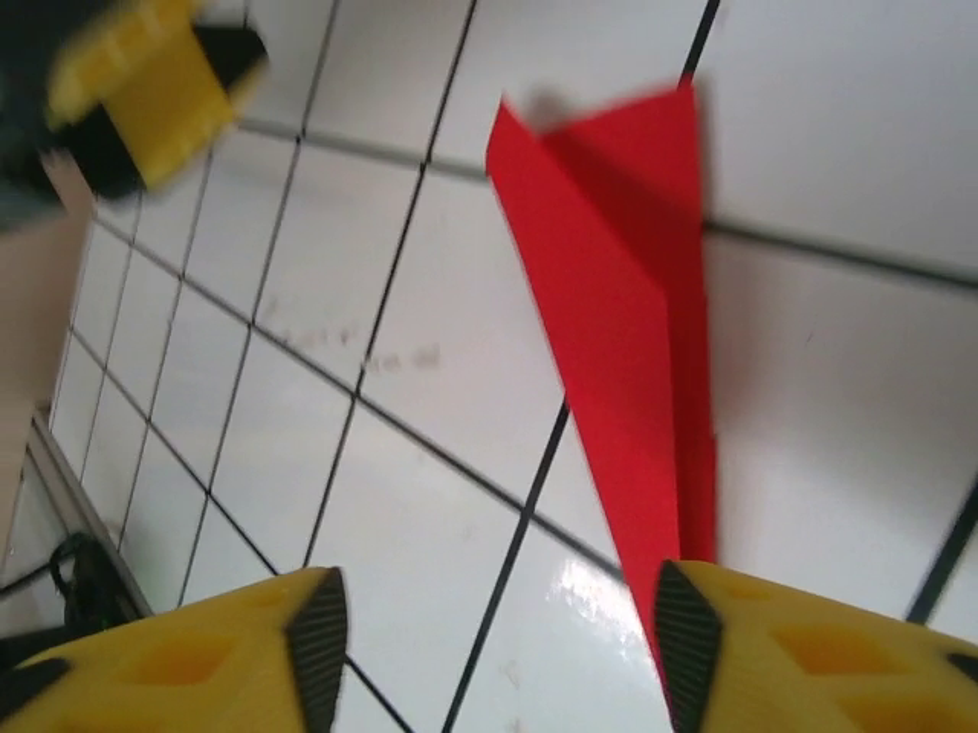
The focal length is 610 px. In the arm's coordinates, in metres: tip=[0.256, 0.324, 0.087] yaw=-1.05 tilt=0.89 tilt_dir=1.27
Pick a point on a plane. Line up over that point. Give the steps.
Plane: at (634, 351)
Spot straight below the gripper: (706, 536)
Error right in the picture: about -0.016 m
Error up in the picture: about 0.049 m
Picture right, in the arm's axes = (cos(yaw), sin(yaw)) = (cos(-1.05), sin(-1.05)) = (0.498, -0.867)
Picture up, in the arm's axes = (-sin(yaw), cos(yaw)) = (0.867, 0.498)
Move = error right * picture right + error up * picture up = -0.016 * (0.498, -0.867) + 0.049 * (0.867, 0.498) = (0.035, 0.038) m
Target = tip + move = (0.256, 0.324) + (0.035, 0.038) = (0.291, 0.362) m
Length of the move = sqrt(0.035^2 + 0.038^2) = 0.052 m
Lined up before moving (within 0.02 m)? 0.052 >= 0.02, so no
